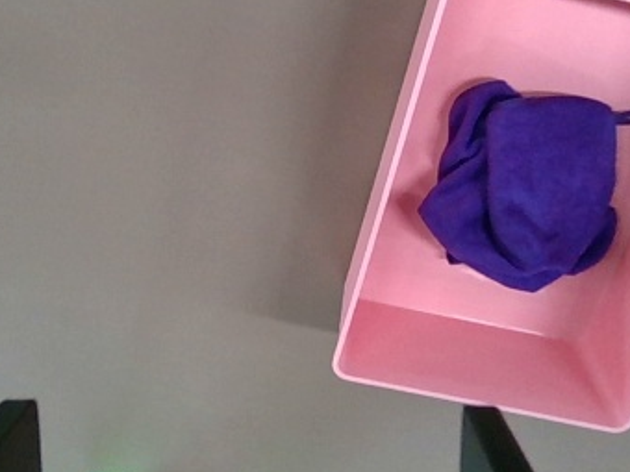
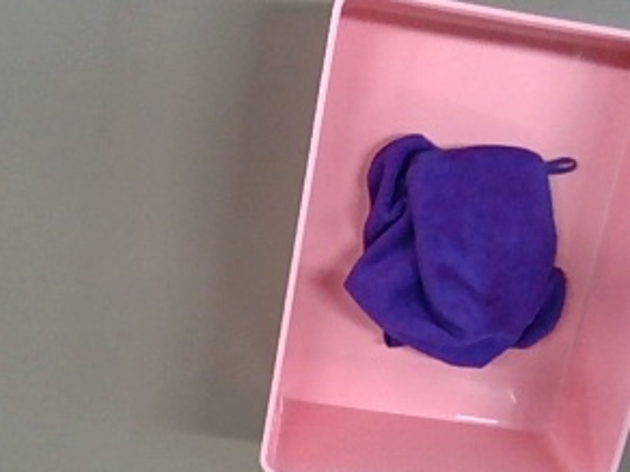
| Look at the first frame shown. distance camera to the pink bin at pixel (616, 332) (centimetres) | 61.2 |
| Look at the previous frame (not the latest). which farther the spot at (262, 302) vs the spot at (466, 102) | spot at (262, 302) |
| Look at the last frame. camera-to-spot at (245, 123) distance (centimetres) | 59.4 |
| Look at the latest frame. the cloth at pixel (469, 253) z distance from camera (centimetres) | 58.6 |
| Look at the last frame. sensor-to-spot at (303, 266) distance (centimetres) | 62.6 |
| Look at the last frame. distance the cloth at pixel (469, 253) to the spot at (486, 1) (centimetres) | 17.4 |
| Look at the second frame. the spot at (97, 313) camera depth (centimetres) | 62.7 |
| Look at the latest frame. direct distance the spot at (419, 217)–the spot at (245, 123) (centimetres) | 13.9 |
